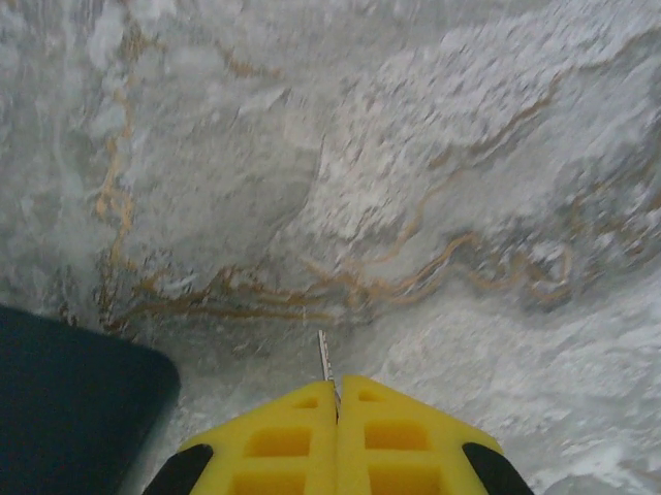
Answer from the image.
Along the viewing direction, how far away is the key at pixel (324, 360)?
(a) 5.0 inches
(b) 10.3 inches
a
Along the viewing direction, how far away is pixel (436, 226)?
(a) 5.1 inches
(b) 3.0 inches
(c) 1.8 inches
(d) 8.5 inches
a
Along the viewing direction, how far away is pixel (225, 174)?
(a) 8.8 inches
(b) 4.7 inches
b
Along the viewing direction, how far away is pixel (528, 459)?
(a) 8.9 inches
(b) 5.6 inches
b
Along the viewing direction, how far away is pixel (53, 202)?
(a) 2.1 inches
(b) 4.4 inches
b
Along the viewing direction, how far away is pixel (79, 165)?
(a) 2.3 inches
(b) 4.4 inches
b
